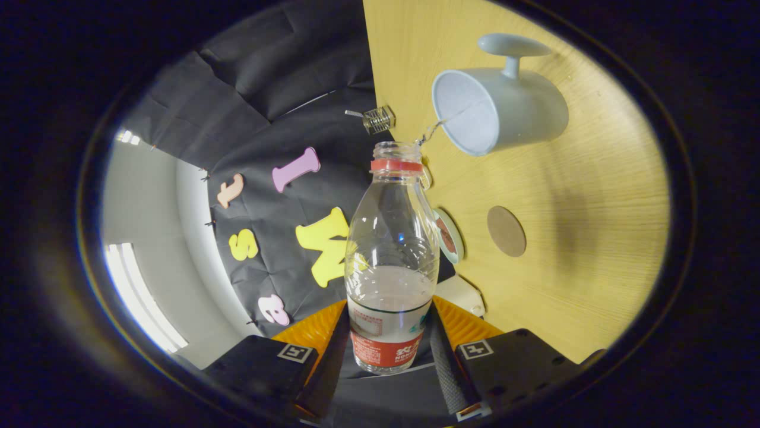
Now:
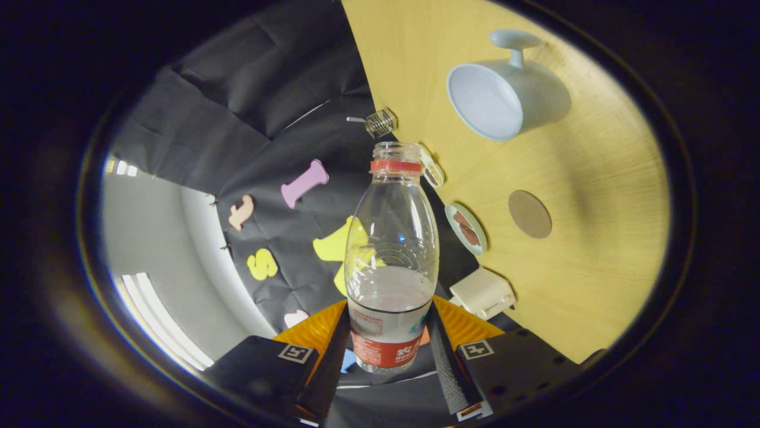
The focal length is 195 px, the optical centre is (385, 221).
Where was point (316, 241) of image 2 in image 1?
[298, 228]
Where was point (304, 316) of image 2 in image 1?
[279, 302]
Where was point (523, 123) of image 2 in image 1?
[499, 140]
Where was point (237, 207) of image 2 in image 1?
[227, 184]
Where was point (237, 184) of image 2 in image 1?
[231, 162]
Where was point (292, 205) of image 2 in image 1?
[280, 190]
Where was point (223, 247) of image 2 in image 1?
[208, 223]
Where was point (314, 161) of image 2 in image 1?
[309, 149]
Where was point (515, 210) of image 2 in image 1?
[492, 224]
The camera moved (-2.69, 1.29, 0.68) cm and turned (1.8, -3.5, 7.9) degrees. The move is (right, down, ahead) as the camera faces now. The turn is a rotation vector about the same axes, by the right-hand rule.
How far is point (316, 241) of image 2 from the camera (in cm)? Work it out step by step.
Match in image 1: (298, 228)
Lens distortion: small
With the camera's turn undone = (298, 228) rotated by (-1.8, 3.5, -7.9) degrees = (314, 245)
Parallax in y = 245 − 241 = 4 px, too small to triangulate
Depth ≈ 90.7 cm
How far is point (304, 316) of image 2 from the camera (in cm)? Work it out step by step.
Match in image 1: (279, 302)
Lens distortion: too large to triangulate
Depth ≈ 94.3 cm
